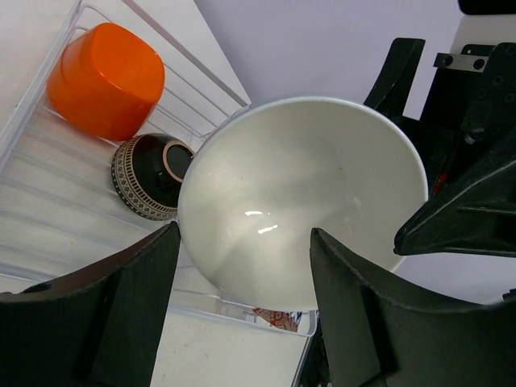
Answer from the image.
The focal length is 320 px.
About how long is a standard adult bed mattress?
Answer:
About 2 metres
does the gripper need to shift left to line up with the rack at pixel column 49, row 201
Answer:
Yes
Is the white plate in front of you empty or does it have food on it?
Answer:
The white plate is empty.
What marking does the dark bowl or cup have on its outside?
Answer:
It has a light, finely patterned band around its side.
How far forward until the jaws are level with the rack at pixel column 49, row 201? Answer in millimeters.
Answer:
The rack at pixel column 49, row 201 is 117mm ahead.
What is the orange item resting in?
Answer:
It is resting in a white wire rack.
